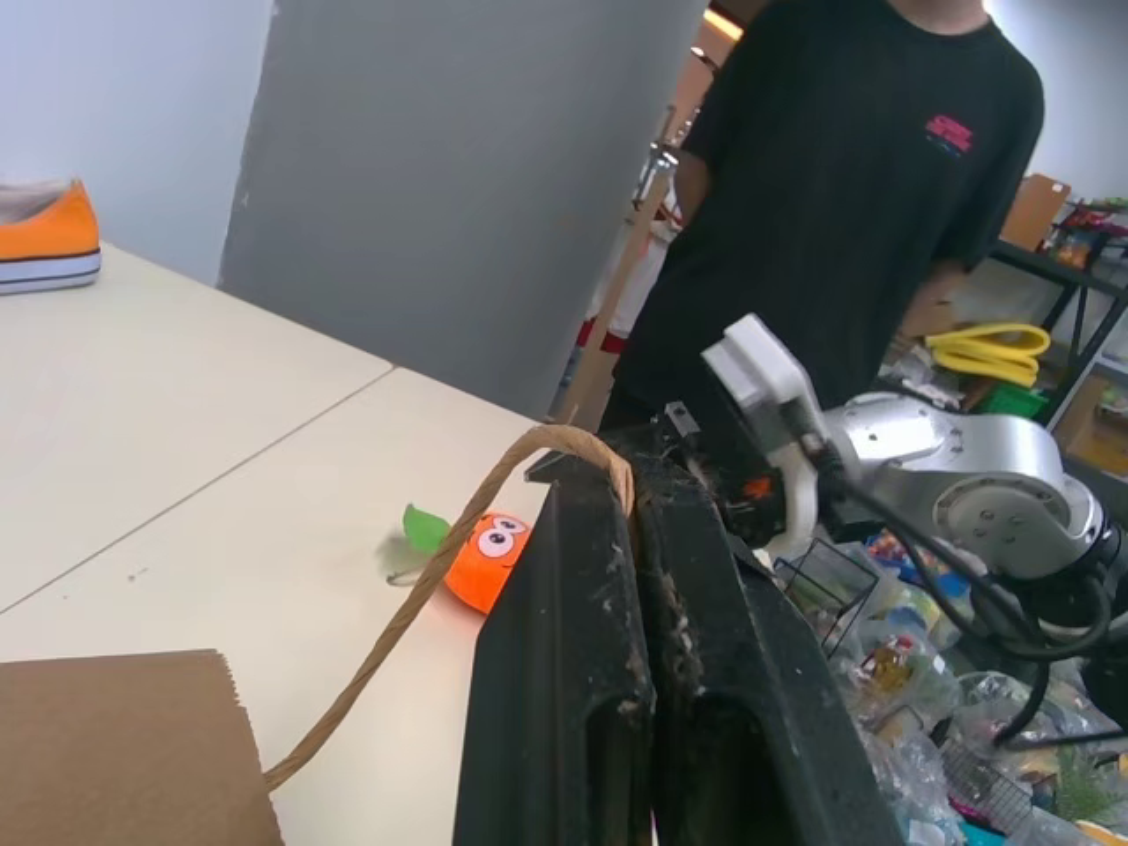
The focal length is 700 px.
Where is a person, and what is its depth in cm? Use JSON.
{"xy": [845, 196], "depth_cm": 87.8}
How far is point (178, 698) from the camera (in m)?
0.13
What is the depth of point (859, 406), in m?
0.34
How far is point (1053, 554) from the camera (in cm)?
32.0
